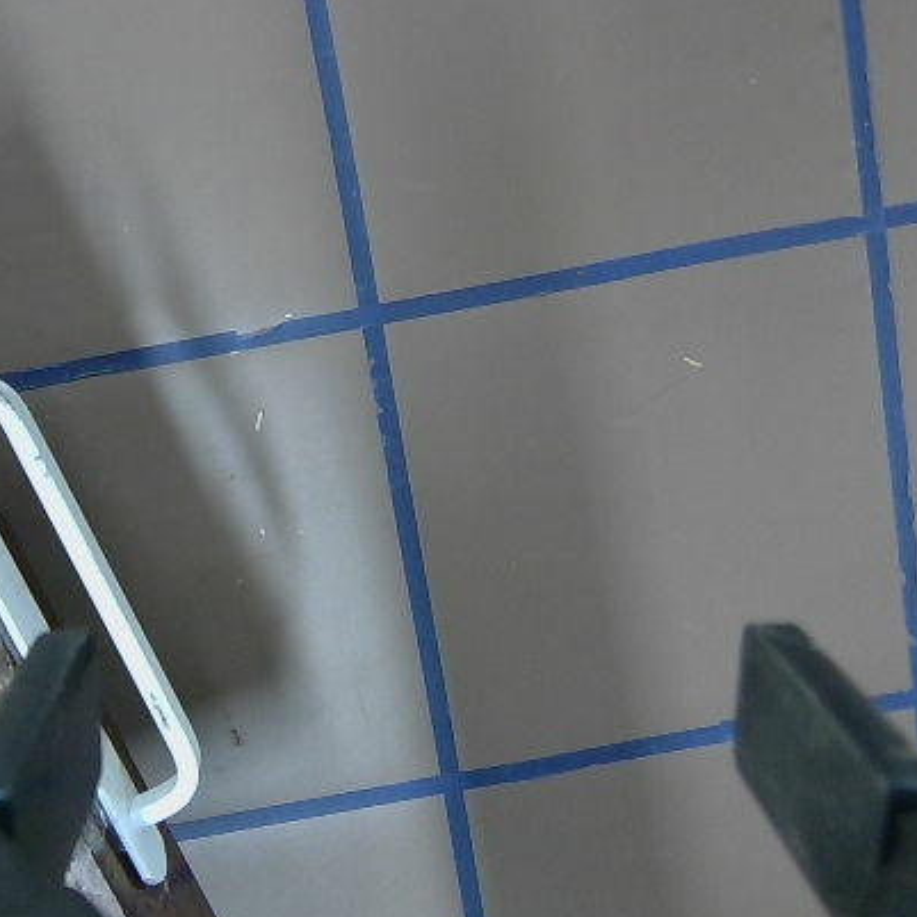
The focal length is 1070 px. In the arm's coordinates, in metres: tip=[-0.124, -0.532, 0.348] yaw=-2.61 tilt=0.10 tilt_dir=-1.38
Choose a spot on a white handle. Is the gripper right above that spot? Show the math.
White handle: pixel (135, 813)
Where the gripper would land: (358, 391)
Gap right in the picture ≈ -0.083 m
Gap up in the picture ≈ -0.130 m
Picture right, in the arm's axes = (cos(yaw), sin(yaw)) = (cos(-2.61), sin(-2.61)) = (-0.862, -0.507)
Picture up, in the arm's axes = (-sin(yaw), cos(yaw)) = (0.507, -0.862)
Move = gap right × picture right + gap up × picture up = -0.083 × (-0.862, -0.507) + (-0.130) × (0.507, -0.862) = (0.006, 0.154) m
Goal = tip + move = (-0.124, -0.532) + (0.006, 0.154) = (-0.118, -0.378) m
Distance to move = √(0.006² + 0.154²) = 0.154 m
Lined up (within 0.02 m)? 0.154 ≥ 0.02, so no
